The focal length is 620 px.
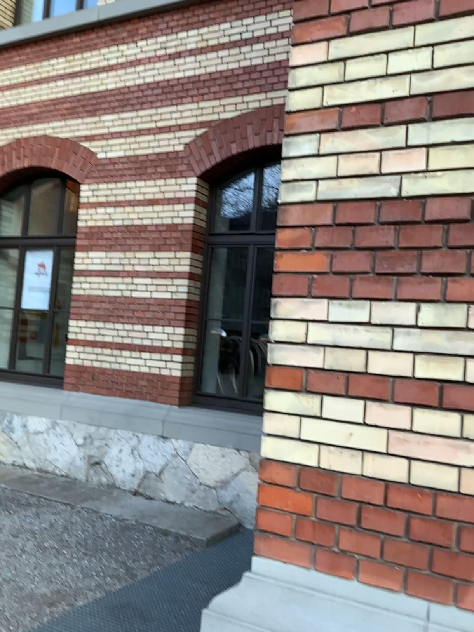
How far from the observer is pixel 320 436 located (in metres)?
1.77

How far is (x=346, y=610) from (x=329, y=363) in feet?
2.19

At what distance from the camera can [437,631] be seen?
1.56 metres

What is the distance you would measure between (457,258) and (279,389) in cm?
63

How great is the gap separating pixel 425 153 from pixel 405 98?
0.18 meters

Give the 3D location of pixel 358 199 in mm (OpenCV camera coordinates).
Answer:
(349, -333, 1773)

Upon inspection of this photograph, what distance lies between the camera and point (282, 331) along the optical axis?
1.85 m

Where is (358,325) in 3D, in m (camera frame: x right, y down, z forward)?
(0.34, 0.03, 1.74)

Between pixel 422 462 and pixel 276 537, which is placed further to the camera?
pixel 276 537

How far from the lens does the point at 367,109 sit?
178cm

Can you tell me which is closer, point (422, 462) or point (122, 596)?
point (422, 462)

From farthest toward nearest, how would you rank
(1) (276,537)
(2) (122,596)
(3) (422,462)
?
(2) (122,596)
(1) (276,537)
(3) (422,462)

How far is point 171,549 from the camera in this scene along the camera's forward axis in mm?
4664

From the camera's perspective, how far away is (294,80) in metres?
1.91

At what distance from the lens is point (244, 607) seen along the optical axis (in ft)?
5.77

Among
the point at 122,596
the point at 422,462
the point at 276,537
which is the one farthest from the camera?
the point at 122,596

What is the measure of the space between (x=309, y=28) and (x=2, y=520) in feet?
14.9

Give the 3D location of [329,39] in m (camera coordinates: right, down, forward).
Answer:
(0.28, -0.83, 1.85)

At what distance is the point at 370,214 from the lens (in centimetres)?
176

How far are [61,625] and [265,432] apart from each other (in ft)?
7.78

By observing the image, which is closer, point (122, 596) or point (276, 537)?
point (276, 537)

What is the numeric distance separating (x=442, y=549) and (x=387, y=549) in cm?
15

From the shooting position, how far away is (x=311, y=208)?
1.84 meters
